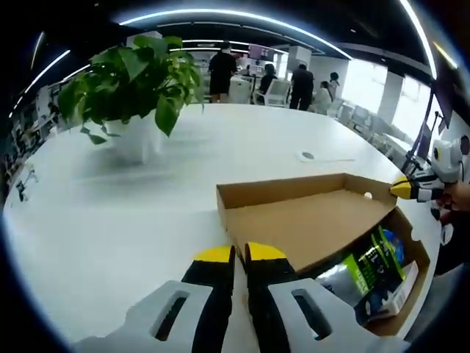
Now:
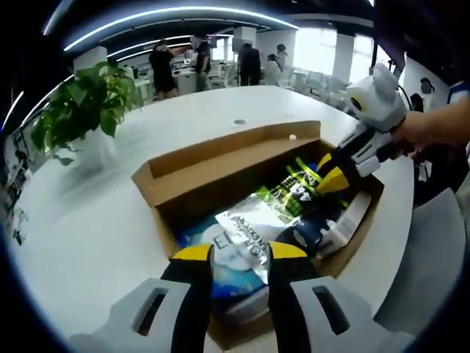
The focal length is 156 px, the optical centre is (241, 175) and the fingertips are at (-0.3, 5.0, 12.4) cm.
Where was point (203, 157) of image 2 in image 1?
[282, 196]
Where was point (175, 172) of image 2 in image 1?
[252, 207]
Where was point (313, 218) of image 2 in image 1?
[380, 289]
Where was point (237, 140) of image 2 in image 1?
[316, 184]
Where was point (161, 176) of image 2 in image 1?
[235, 207]
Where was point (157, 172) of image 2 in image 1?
[230, 201]
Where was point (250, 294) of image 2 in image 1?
out of view
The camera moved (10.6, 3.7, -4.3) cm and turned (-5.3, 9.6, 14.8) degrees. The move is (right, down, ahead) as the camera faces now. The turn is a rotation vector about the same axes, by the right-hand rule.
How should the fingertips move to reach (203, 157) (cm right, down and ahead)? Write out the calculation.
Match in image 1: (282, 196)
Lens distortion: small
Corrected for the turn = (282, 196) rotated by (5.3, -9.6, -14.8) degrees = (257, 174)
Parallax in x = 257 − 203 = 54 px
Pixels from centre = 257 − 241 = 16 px
Depth = (focal length × move right − pixels from centre × move ahead) / parallax = (156 × 10.6 − 16 × (-4.3)) / 54 = (1653.6 − (-68.8)) / 54 = 1722.4 / 54 = 31.9 cm
Right of the camera = (x − centre x) × depth / focal length = (203 − 241) × 31.9 / 156 = -7.8 cm
Down from the camera = (y − centre y) × depth / focal length = (157 − 175) × 31.9 / 156 = -3.7 cm
From the fingertips = (right, down, depth) − fingertips = (-7.8, -3.7, 31.9) − (-0.3, 5.0, 12.4) = (-7.5, -8.7, 19.5) cm
Would closing now pinch that exact spot? no
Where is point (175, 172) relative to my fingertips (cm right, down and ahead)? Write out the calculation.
Match in image 1: (252, 207)
Lens distortion: small
Corrected for the turn = (252, 207) rotated by (5.3, -9.6, -14.8) degrees = (232, 192)
Parallax in x = 232 − 175 = 57 px
Pixels from centre = 232 − 241 = -9 px
Depth = (focal length × move right − pixels from centre × move ahead) / parallax = (156 × 10.6 − (-9) × (-4.3)) / 57 = (1653.6 − 38.7) / 57 = 1614.9 / 57 = 28.3 cm
Right of the camera ≈ -12.6 cm
Down from the camera ≈ -0.5 cm
From the fingertips = (right, down, depth) − fingertips = (-12.6, -0.5, 28.3) − (-0.3, 5.0, 12.4) = (-12.3, -5.5, 15.9) cm
Would closing now pinch that exact spot? no
